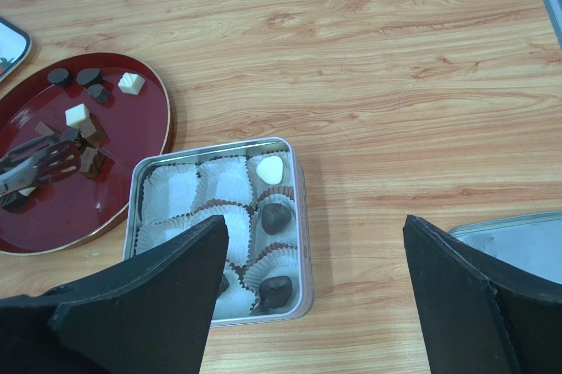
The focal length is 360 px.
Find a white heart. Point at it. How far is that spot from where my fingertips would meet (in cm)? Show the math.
Where the fingertips would meet: pixel (314, 224), depth ≈ 14.9 cm
White heart: pixel (272, 169), depth ≈ 40.3 cm
Forward = object depth - fingertip depth = 40.3 - 14.9 = 25.4 cm
Right of the fingertips ≈ -4.8 cm
Down from the fingertips ≈ -3.3 cm
Distance = √(forward² + right² + down²) = √(25.4² + (-4.8)² + (-3.3)²) = 26.1 cm
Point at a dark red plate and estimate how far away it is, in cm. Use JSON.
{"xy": [58, 218], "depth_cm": 44.8}
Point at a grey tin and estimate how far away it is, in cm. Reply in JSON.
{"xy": [302, 233], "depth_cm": 35.3}
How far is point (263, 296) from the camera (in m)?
0.346
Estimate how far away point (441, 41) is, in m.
0.468
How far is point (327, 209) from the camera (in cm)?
40.2
